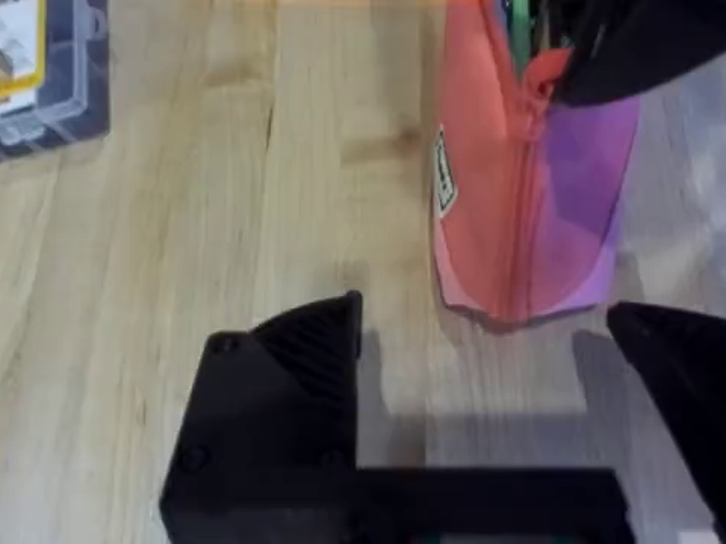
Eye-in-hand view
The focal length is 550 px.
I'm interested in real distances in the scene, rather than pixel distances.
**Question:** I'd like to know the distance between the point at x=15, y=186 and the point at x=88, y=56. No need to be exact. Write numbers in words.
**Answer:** Four inches.

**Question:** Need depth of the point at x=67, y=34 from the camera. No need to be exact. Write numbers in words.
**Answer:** Thirteen inches.

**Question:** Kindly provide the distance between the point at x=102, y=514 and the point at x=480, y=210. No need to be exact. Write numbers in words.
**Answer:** Nine inches.

